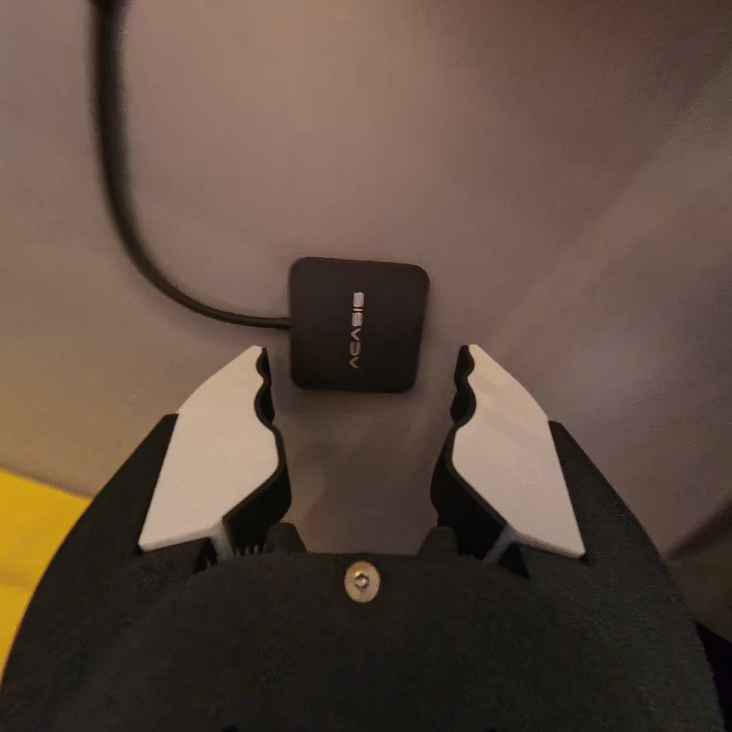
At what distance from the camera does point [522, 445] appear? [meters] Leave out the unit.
0.079
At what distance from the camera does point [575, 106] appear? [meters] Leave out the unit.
0.124
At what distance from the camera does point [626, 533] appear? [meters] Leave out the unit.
0.061
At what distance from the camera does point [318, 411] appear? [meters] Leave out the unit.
0.166
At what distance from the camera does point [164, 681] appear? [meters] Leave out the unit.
0.040
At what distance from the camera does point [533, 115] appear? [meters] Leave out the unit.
0.125
